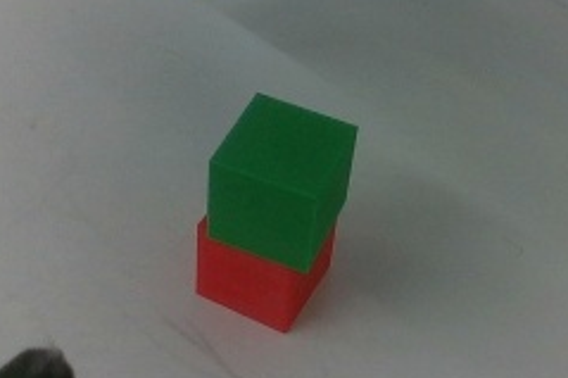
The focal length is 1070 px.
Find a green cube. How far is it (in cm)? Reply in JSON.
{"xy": [284, 160], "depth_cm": 46.7}
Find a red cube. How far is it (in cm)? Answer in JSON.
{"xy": [245, 281], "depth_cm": 50.8}
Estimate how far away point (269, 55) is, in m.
0.672
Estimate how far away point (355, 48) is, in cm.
68.7
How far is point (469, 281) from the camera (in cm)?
55.7
